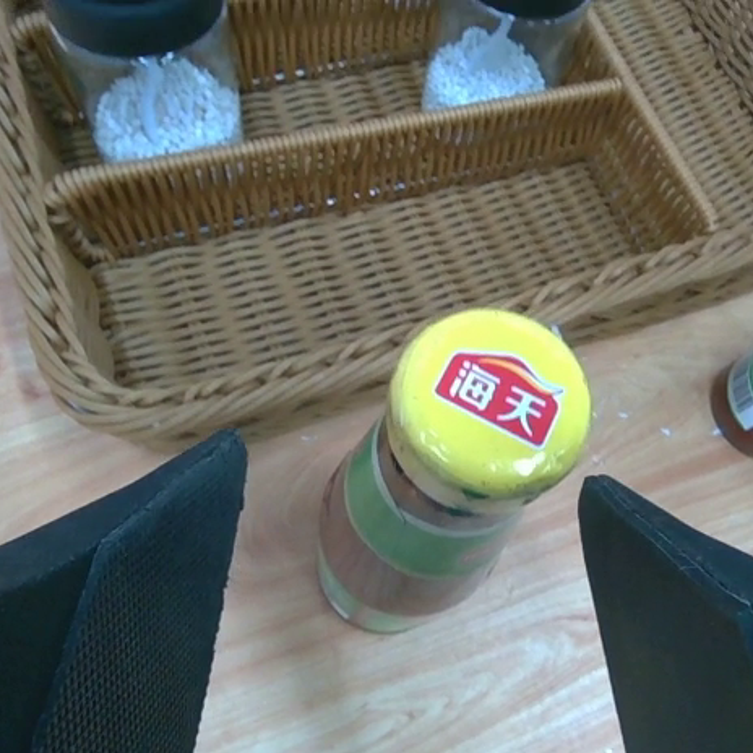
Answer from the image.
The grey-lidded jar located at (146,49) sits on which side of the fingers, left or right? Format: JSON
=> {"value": "left"}
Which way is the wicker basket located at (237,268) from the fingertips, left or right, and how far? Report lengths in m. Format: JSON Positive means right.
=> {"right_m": -0.082}
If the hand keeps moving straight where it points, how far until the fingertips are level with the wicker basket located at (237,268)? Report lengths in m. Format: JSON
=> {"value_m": 0.163}
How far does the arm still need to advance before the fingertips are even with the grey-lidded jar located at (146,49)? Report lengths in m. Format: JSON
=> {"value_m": 0.164}
